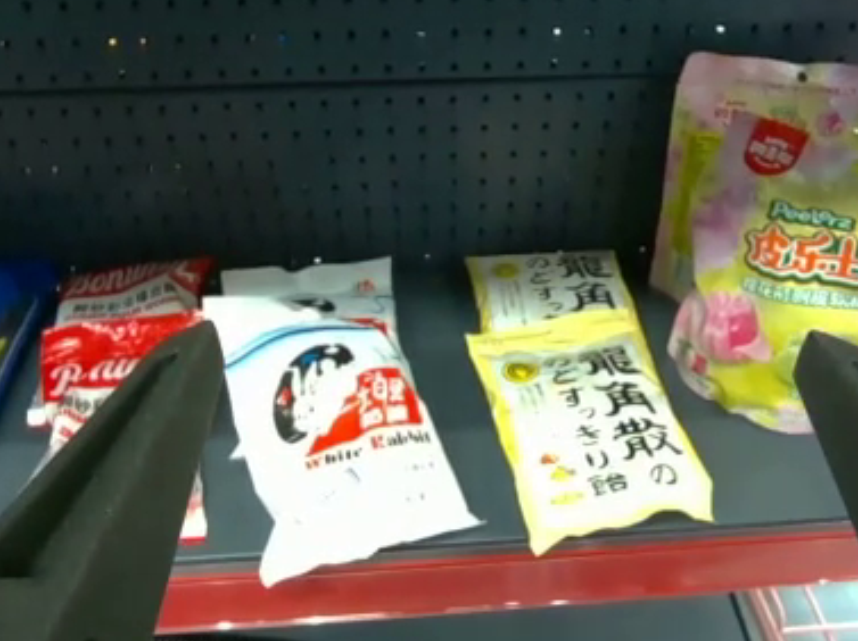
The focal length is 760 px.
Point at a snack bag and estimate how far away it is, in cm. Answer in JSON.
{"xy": [608, 471], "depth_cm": 48.1}
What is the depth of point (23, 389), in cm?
54.8
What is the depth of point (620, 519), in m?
0.461
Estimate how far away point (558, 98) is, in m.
0.552
